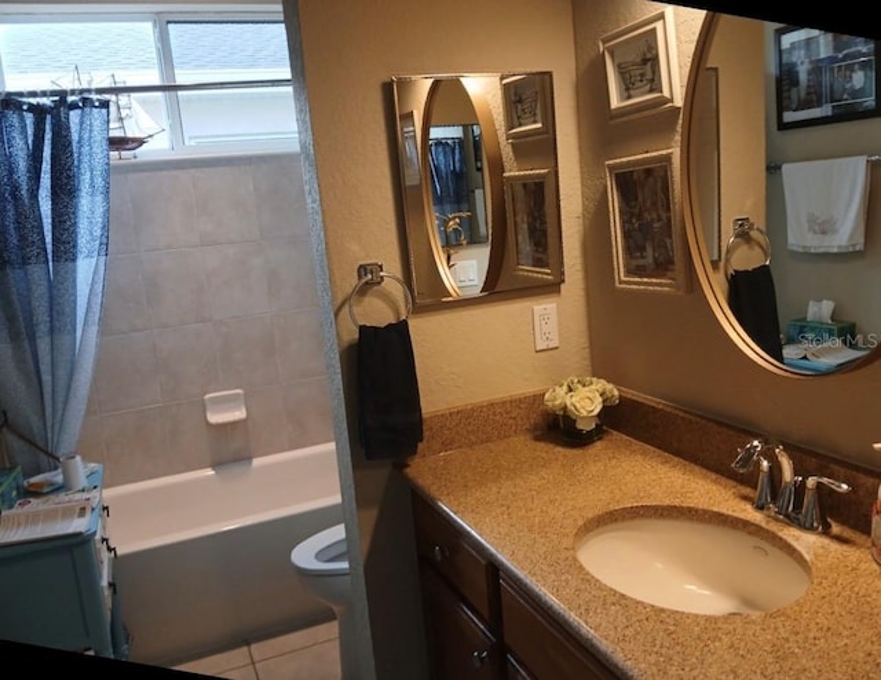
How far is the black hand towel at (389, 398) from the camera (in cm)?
174.1
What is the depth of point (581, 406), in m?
1.825
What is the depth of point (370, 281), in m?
1.748
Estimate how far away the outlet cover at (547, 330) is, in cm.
195.6
